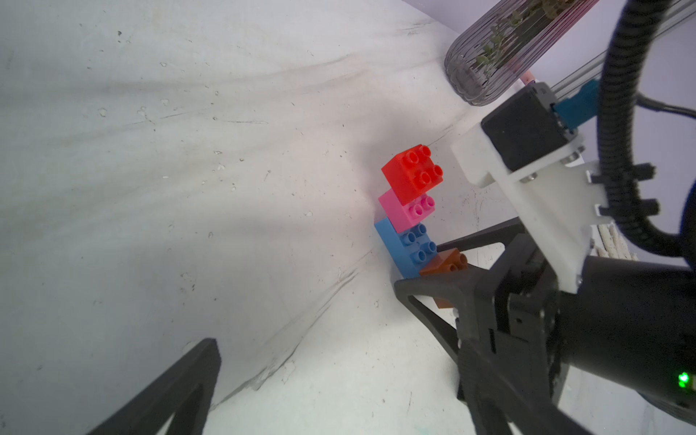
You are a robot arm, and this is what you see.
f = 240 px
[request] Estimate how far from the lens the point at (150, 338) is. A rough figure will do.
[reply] 12 centimetres
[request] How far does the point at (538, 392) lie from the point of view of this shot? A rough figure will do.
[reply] 11 centimetres
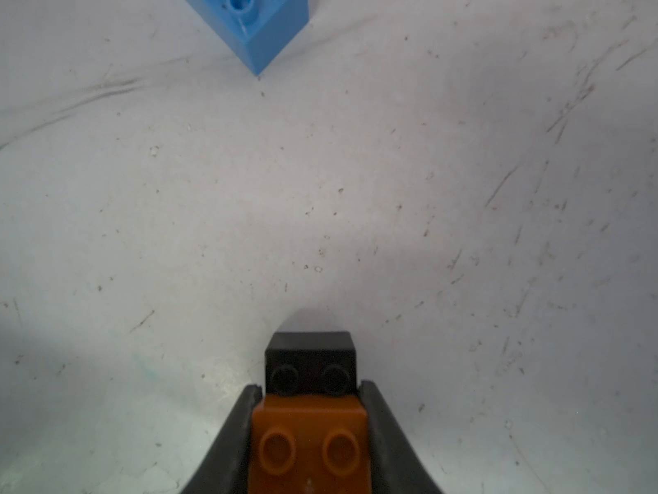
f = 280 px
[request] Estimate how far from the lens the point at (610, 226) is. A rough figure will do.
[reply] 12 centimetres
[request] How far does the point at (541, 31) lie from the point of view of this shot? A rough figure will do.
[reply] 11 centimetres
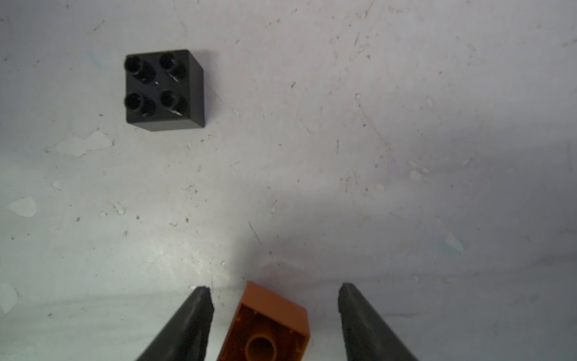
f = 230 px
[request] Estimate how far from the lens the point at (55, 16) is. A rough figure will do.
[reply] 12 centimetres
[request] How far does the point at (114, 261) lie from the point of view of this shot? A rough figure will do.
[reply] 12 centimetres
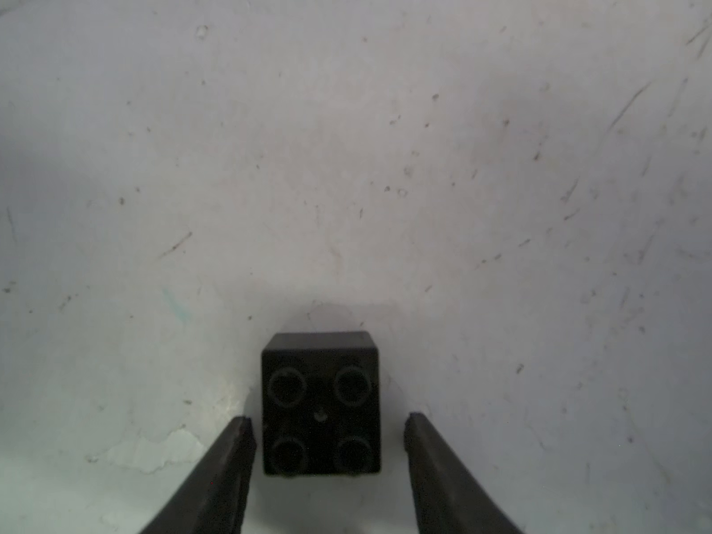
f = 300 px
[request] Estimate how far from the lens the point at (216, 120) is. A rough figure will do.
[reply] 9 centimetres
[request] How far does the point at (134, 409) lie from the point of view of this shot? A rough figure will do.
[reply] 9 centimetres
